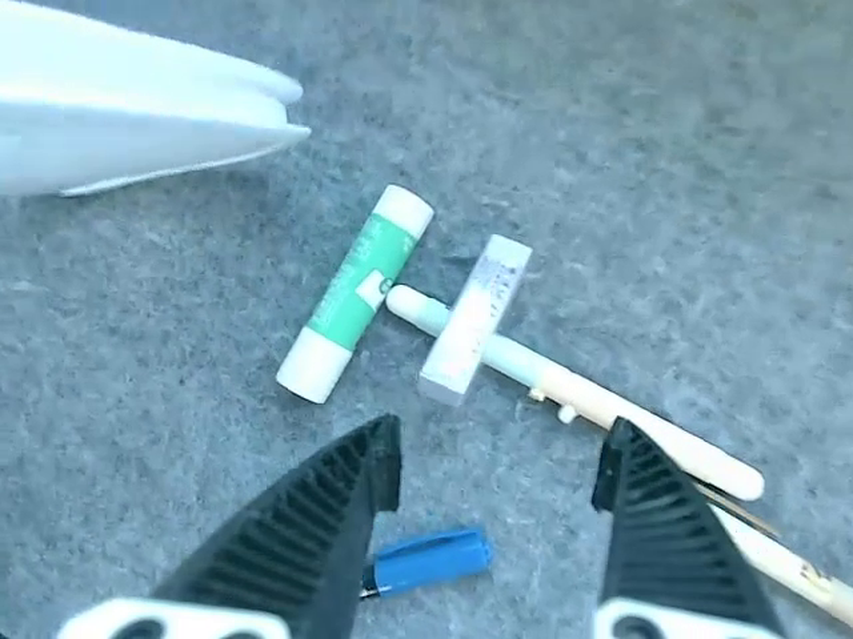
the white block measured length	6 centimetres.
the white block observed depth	19 centimetres.
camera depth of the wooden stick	19 centimetres.
